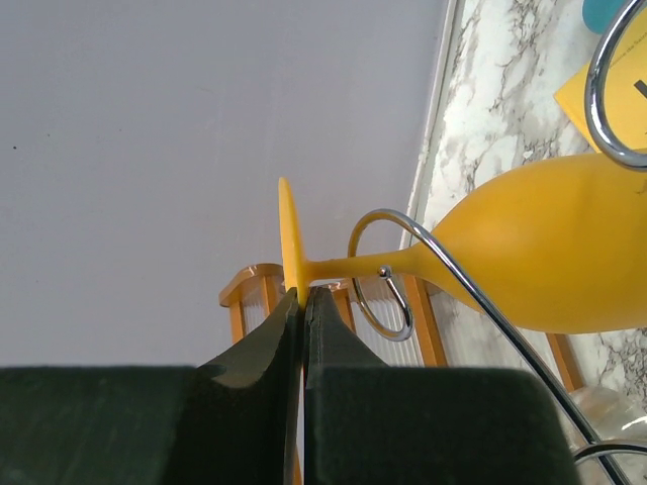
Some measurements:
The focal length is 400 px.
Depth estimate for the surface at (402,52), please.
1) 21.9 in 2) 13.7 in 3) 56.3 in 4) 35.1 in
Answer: 1) 21.9 in
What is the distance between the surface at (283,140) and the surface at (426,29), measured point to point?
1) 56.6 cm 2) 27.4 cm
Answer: 2) 27.4 cm
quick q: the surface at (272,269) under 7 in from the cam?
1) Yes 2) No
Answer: 2) No
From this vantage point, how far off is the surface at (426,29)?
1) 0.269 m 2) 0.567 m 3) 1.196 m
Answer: 2) 0.567 m
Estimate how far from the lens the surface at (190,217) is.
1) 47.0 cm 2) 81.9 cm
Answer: 1) 47.0 cm
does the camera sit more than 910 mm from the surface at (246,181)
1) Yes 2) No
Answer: 2) No
